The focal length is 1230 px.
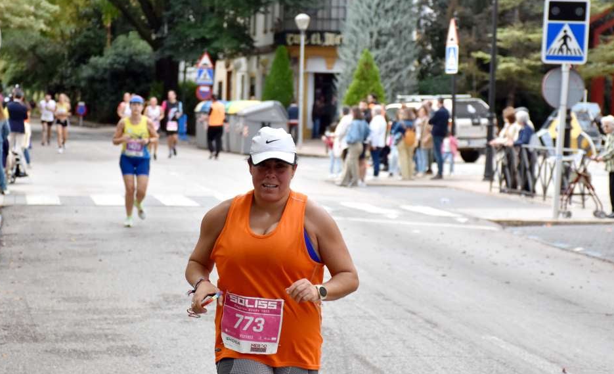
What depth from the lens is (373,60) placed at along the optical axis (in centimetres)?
4504

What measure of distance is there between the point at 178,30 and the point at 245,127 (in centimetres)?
1358

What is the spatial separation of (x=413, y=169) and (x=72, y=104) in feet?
157

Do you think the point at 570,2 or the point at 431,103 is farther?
the point at 431,103

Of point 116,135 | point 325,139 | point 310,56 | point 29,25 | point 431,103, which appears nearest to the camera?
point 116,135

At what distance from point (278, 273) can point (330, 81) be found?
52.4 m

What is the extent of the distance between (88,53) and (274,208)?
214ft

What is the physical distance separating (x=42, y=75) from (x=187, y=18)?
837 inches

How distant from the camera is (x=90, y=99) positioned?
224 feet

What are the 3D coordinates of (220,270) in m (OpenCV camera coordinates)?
(-0.33, 0.32, 4.76)

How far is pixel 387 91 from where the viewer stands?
50.0 metres

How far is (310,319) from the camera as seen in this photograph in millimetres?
4733

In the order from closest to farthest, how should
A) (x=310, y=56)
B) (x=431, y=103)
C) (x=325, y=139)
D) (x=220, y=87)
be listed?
(x=431, y=103) → (x=325, y=139) → (x=310, y=56) → (x=220, y=87)

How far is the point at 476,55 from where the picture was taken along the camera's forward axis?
4860cm

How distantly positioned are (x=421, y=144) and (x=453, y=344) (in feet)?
67.9

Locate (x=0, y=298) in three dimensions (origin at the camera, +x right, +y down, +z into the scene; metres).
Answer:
(-2.70, 0.98, 10.78)

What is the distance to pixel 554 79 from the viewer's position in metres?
19.2

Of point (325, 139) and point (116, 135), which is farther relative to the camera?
point (325, 139)

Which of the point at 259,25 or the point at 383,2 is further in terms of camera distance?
the point at 259,25

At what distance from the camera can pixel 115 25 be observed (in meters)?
69.2

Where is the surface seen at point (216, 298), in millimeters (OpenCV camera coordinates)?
(-355, 435, 4816)

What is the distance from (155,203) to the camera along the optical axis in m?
20.6

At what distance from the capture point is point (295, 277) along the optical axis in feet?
15.3
